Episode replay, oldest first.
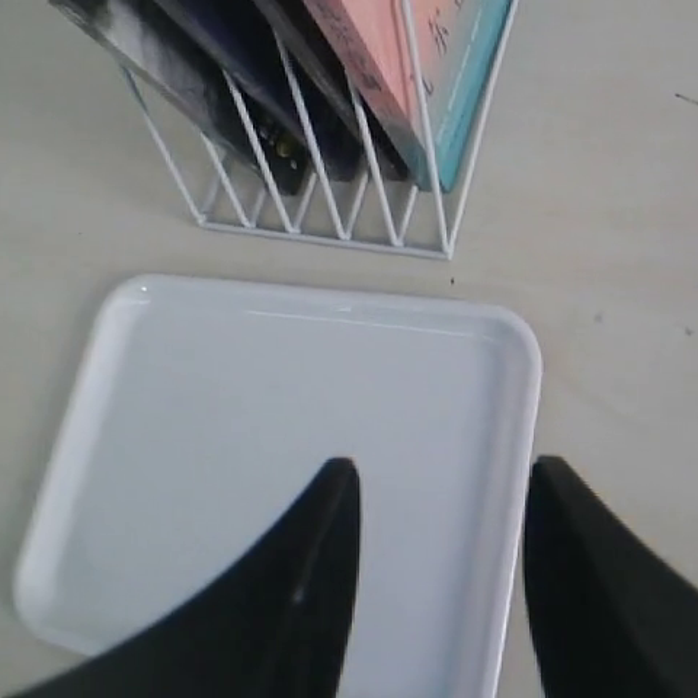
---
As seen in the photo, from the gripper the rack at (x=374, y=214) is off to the left.
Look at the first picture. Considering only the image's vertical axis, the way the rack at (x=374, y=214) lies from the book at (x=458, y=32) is down.
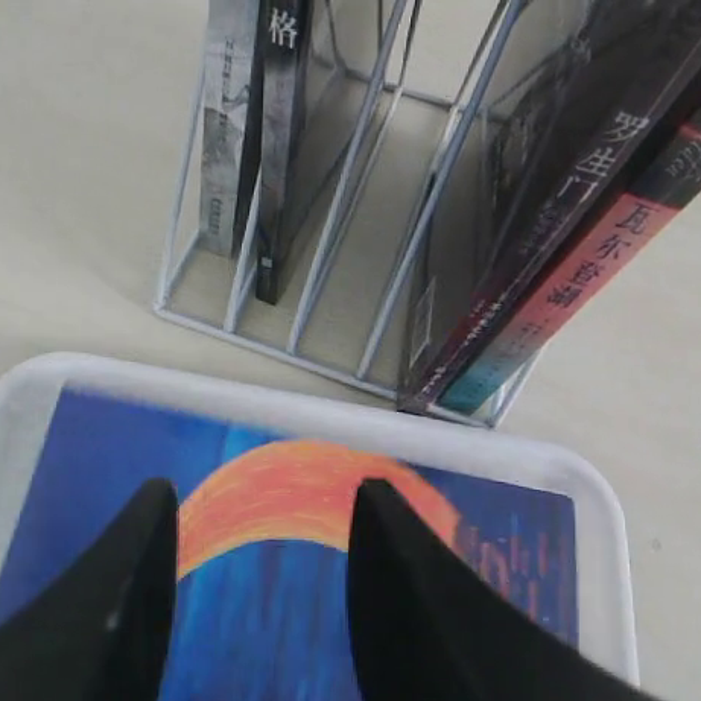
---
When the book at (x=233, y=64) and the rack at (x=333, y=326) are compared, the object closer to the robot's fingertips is the book.
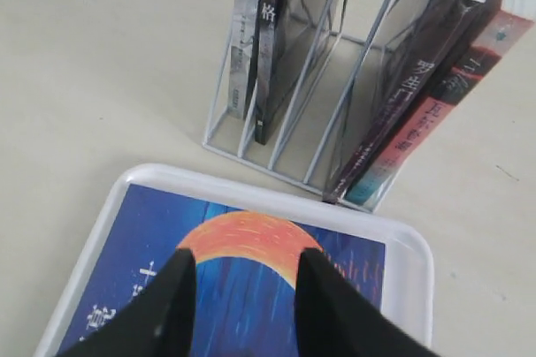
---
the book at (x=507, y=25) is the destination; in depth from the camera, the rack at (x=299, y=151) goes closer
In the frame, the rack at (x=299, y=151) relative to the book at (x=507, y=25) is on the left.
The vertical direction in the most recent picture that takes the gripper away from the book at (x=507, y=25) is down.
